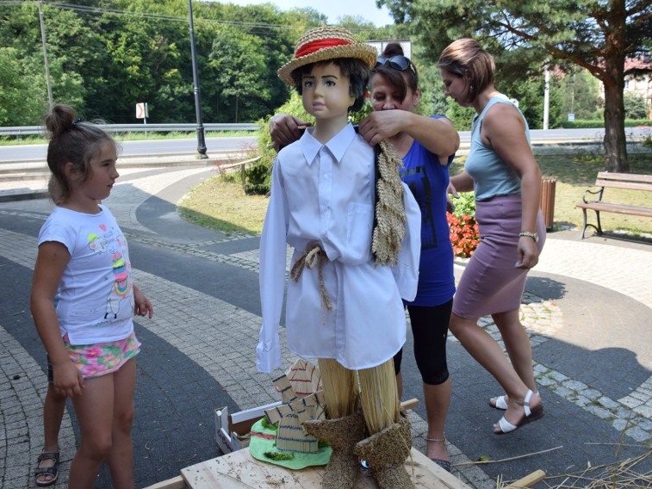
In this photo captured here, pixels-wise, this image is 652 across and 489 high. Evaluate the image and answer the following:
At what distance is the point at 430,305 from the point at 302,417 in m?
0.77

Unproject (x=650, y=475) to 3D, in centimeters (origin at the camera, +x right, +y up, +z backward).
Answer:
(158, -113, -282)

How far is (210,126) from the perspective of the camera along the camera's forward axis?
38881 mm

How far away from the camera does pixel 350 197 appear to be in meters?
2.15

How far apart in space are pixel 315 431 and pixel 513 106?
6.16 ft

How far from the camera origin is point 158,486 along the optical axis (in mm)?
2492

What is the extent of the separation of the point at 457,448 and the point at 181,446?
1.53m

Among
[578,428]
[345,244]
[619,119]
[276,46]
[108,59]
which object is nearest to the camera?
[345,244]

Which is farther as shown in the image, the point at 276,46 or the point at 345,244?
the point at 276,46

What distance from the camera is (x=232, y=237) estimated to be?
371 inches

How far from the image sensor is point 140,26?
50832mm

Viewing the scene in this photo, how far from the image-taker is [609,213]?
35.1 ft

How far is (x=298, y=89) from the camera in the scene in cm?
229

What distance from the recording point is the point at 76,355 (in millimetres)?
2306

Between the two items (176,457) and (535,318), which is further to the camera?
(535,318)

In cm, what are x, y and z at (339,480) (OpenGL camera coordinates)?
(6, -95, -234)

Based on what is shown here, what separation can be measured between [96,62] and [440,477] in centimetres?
5089

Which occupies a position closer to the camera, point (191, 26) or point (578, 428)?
point (578, 428)

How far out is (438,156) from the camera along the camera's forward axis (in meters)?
2.49

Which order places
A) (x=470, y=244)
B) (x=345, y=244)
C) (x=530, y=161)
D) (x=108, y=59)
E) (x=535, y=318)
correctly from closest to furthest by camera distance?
(x=345, y=244) → (x=530, y=161) → (x=535, y=318) → (x=470, y=244) → (x=108, y=59)

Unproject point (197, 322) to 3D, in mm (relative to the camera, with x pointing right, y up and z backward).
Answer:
(-1173, -713, -5347)

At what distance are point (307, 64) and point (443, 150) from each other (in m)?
0.68

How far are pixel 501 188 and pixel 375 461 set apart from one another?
5.13 ft
